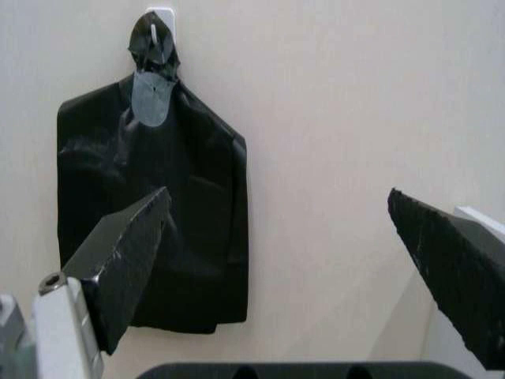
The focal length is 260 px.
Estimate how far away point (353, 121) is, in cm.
47.1
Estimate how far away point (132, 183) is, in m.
0.433
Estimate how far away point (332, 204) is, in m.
0.504
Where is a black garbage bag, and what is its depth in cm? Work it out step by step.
Position in the image: (137, 136)
Endpoints: (58, 174), (246, 172)
Size in pixels = sqrt((246 - 58)**2 + (174 - 172)**2) = 188 px
Physical size ~ 31.6 cm
Distance from the camera = focal length * physical size / size in pixels = 260 * 31.6 / 188 = 43.7 cm
